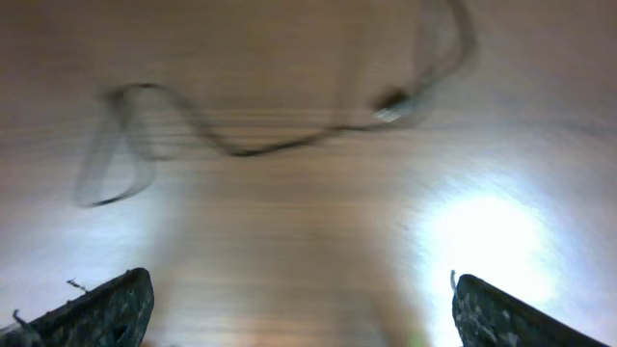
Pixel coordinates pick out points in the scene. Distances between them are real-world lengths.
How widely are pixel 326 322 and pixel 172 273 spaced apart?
0.202 m

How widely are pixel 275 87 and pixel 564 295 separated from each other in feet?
1.254

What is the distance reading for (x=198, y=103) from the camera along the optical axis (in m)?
0.299

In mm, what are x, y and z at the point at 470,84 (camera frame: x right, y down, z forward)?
(142, -76, 267)

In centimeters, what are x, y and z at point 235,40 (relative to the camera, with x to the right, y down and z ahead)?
(-6.1, -11.6, 27.3)

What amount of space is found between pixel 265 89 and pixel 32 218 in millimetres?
334

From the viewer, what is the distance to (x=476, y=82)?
266 mm

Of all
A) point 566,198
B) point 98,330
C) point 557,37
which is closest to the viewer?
point 98,330

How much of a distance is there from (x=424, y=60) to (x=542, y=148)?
13.7cm

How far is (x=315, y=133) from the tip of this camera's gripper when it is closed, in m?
0.216

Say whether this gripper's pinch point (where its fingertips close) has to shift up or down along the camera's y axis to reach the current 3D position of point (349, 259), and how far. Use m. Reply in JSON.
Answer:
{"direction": "down", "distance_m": 0.063}

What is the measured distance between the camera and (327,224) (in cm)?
33.6

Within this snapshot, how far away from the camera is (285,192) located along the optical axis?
1.071 feet

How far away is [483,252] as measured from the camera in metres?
0.330

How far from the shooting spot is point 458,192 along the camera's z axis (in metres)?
0.307

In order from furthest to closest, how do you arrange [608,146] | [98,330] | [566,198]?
[566,198]
[608,146]
[98,330]

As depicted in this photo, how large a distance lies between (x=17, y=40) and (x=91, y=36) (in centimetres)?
7.5

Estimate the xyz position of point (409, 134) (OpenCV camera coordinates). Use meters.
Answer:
(0.096, -0.036, 0.289)

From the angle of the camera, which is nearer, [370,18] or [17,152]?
[370,18]

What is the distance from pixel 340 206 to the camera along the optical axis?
32.6 centimetres

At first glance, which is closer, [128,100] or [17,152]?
[128,100]

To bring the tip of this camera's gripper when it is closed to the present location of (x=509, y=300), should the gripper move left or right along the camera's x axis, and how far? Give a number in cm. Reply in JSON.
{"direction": "right", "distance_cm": 4.8}

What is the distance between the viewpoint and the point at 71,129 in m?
0.323

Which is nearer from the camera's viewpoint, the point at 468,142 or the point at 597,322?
the point at 468,142

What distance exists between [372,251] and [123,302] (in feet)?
0.966

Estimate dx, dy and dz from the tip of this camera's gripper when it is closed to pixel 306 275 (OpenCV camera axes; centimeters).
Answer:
(0.1, 8.5, 27.1)

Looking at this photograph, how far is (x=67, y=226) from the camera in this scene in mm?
375
